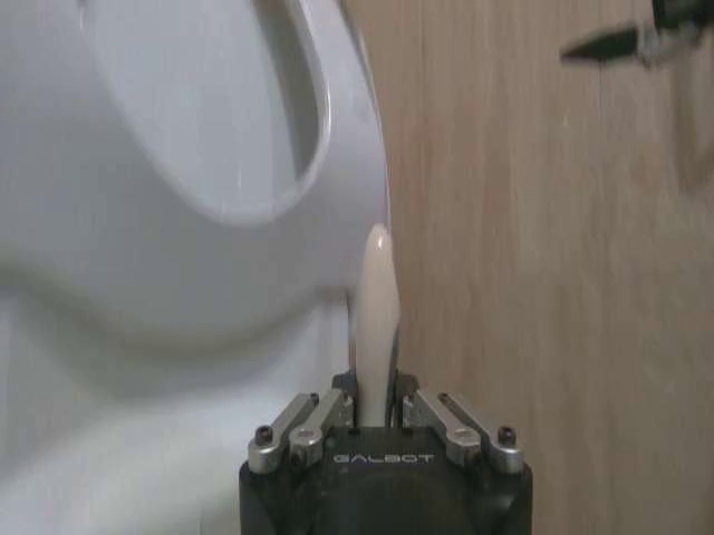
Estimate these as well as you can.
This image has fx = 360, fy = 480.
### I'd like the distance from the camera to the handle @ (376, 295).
18 cm.

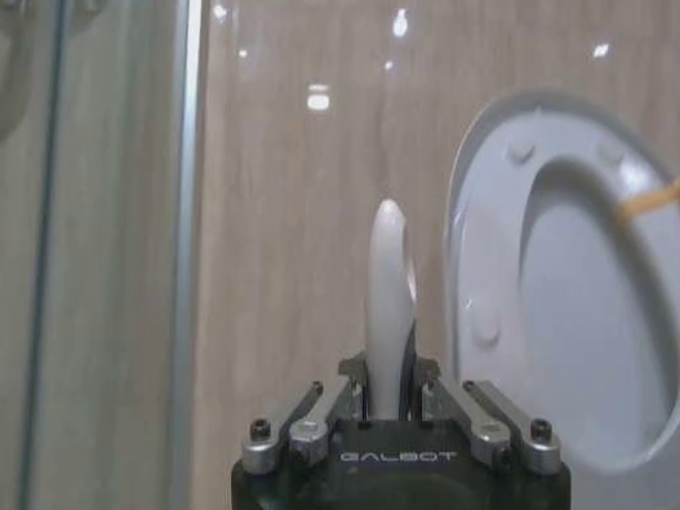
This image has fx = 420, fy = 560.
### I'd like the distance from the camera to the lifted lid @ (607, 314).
56 cm.

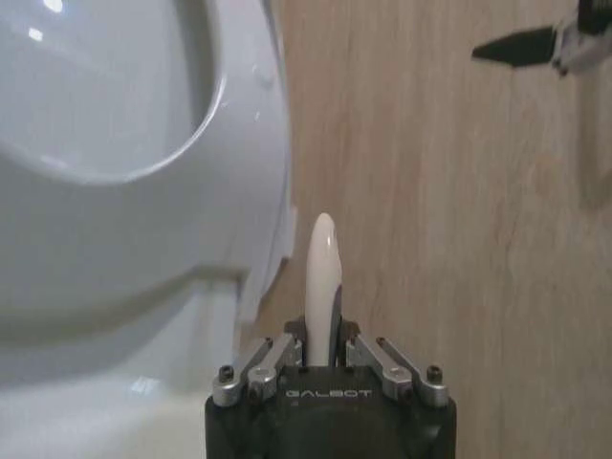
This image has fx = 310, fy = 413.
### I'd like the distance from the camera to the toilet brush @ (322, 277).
18 cm.

